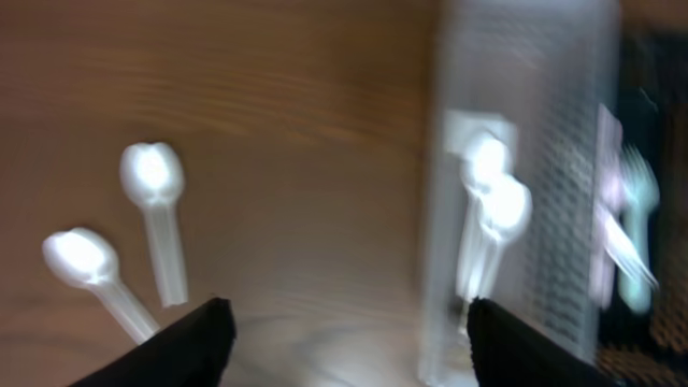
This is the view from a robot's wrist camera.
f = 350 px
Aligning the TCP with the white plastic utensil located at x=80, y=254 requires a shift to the left.
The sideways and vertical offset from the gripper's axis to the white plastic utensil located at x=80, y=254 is 27.6 cm left and 14.1 cm down.
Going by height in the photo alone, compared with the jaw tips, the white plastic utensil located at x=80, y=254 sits higher.
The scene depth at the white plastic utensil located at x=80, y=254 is 35.7 cm.
